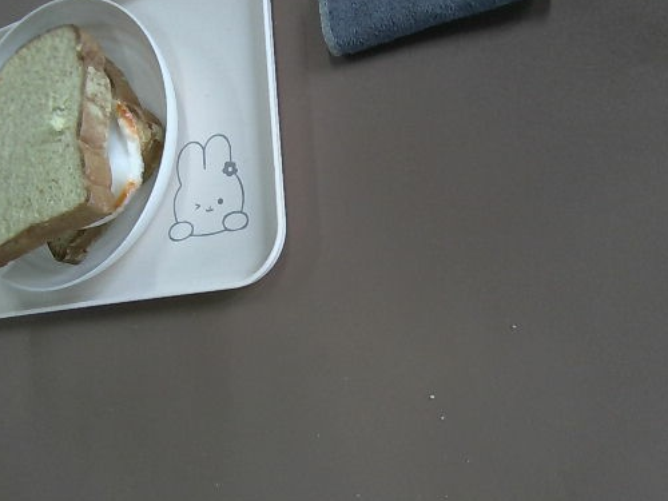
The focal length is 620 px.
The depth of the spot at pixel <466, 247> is 13in.
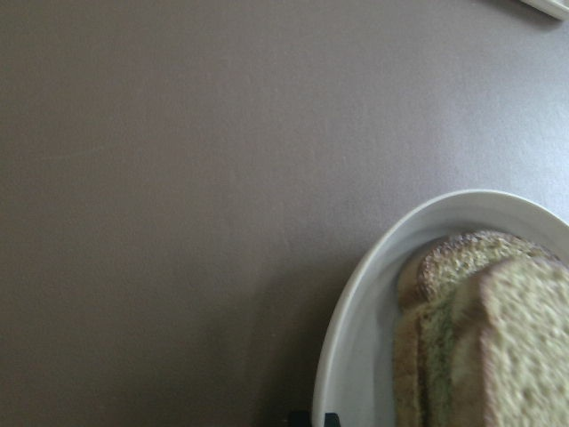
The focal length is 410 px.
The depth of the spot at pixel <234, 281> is 7in.
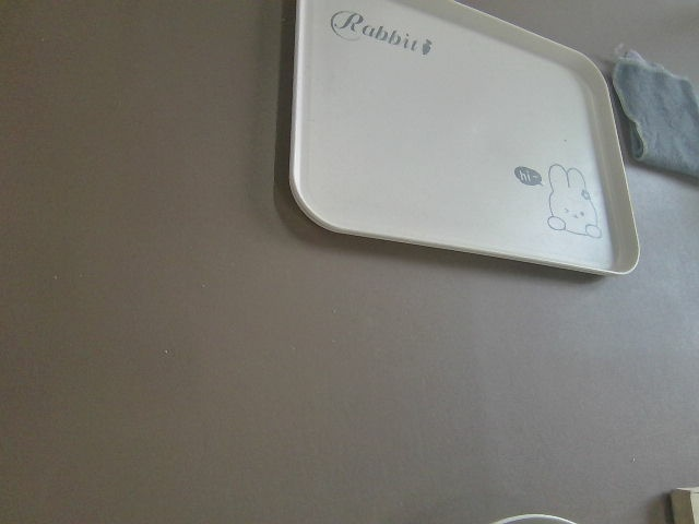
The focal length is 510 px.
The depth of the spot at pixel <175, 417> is 10in.
